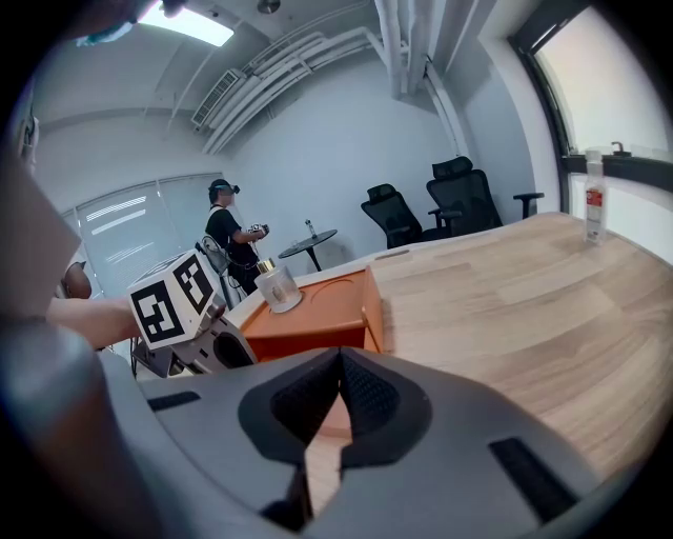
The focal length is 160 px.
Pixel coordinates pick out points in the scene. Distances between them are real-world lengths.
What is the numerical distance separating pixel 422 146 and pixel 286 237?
2211 millimetres

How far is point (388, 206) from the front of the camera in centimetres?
154.1

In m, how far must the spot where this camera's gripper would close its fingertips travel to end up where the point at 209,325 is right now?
0.15

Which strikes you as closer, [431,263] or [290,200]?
[431,263]

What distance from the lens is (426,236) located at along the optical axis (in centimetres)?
134.2

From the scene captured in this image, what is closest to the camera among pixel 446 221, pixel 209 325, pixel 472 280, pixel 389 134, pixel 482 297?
pixel 209 325

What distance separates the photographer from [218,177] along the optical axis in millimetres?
1913

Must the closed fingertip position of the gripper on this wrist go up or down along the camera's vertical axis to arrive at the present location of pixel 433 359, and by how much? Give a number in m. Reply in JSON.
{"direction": "down", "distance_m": 0.059}

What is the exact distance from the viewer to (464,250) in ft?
1.16

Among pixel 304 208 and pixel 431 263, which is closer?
pixel 431 263

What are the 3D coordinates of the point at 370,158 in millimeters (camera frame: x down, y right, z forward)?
(-1300, 362, 1629)

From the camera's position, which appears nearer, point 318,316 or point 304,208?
point 318,316

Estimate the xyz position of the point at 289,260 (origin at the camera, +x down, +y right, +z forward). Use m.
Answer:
(-0.142, -0.841, 2.590)

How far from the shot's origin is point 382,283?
0.37 m

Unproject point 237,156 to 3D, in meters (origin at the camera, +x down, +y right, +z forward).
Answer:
(-1.856, -1.690, 2.018)

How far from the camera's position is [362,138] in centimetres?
154.5

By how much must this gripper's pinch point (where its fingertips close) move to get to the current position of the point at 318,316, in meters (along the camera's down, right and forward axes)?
(0.018, -0.025, 0.124)

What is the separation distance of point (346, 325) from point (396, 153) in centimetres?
202.8

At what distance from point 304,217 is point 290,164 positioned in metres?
0.77

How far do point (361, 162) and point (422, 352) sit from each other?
2.04m

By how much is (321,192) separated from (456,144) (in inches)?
63.72

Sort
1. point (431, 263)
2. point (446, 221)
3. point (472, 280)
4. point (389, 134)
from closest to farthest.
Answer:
point (472, 280) → point (431, 263) → point (446, 221) → point (389, 134)

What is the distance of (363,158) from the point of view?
1.65 meters

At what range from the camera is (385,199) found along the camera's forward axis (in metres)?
1.56

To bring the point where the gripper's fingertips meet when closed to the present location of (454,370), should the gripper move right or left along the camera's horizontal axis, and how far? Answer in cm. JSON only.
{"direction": "right", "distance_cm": 13.8}

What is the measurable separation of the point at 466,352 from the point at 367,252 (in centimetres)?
208.5

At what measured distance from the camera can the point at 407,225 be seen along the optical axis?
1.51 meters
